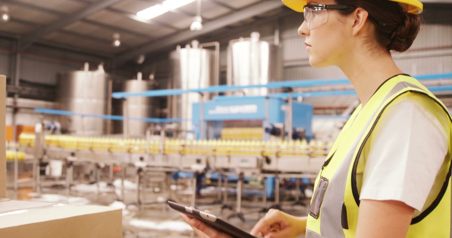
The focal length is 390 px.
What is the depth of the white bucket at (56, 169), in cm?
805.5
